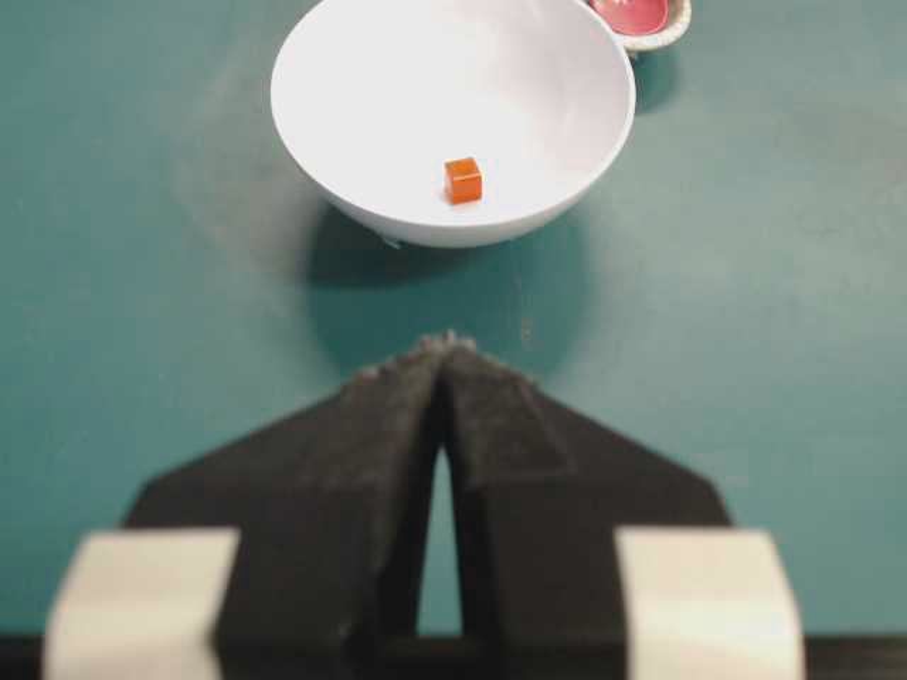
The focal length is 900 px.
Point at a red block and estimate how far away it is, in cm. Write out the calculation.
Pixel: (462, 179)
Edges: (464, 159), (464, 203)
Apparent size = 203 - 159 = 44 px
Actual size ≈ 1.6 cm
Depth = focal length * actual size / apparent size = 900 * 1.6 / 44 = 32.7 cm
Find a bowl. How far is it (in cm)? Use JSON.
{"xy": [381, 84], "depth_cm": 34.4}
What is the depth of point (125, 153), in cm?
35.0
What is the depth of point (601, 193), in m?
0.34
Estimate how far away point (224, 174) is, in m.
0.34
